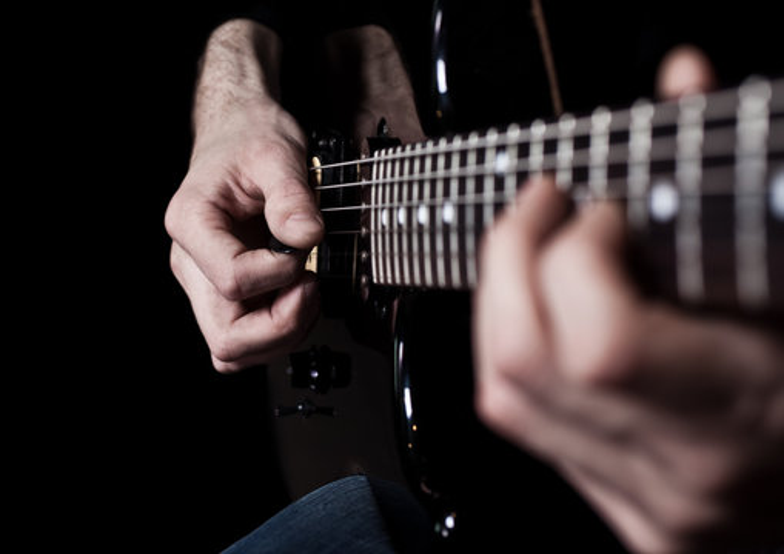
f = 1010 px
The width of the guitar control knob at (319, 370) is 2.4 centimetres.
